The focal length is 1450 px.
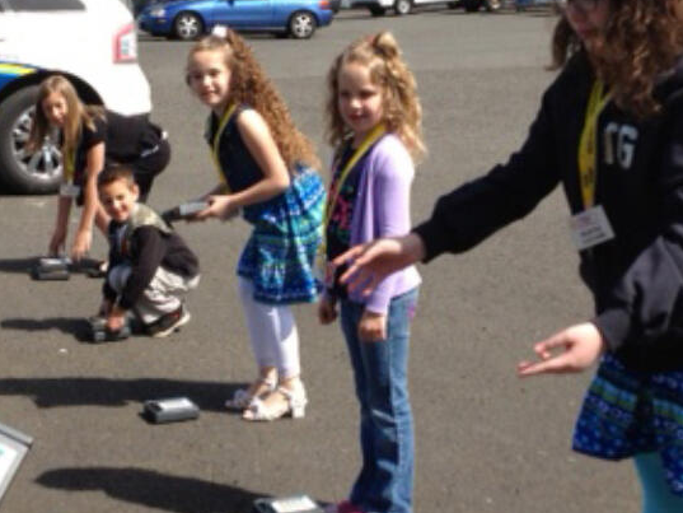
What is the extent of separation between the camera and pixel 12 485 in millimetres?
5110

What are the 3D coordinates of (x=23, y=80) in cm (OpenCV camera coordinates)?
(-242, -134, 1085)

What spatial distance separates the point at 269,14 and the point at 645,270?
3035 cm

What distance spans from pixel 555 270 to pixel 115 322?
2.82 m

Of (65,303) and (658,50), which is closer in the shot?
(658,50)

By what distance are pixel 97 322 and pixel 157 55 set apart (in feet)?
72.4

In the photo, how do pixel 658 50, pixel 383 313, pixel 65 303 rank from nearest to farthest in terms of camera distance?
1. pixel 658 50
2. pixel 383 313
3. pixel 65 303

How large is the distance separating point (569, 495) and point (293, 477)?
37.7 inches

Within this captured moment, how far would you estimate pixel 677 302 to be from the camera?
2.79 meters

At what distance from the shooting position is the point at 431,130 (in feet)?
49.5

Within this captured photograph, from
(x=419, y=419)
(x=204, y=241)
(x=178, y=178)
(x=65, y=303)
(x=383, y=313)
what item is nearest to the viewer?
(x=383, y=313)

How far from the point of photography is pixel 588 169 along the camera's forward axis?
3175 millimetres

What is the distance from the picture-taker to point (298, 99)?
17.8 metres

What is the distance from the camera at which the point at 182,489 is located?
16.6 ft

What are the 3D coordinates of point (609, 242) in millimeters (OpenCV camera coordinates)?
(566, -30, 3096)

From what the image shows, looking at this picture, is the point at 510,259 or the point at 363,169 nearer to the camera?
the point at 363,169

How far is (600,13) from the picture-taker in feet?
9.67

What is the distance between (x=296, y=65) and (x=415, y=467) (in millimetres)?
19002

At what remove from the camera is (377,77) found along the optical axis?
4.44 metres

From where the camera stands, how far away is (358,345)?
4471 mm

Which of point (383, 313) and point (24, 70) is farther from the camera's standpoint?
point (24, 70)

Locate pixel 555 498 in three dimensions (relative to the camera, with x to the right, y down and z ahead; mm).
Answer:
(717, 813, 4950)

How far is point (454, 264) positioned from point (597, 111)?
18.6 ft
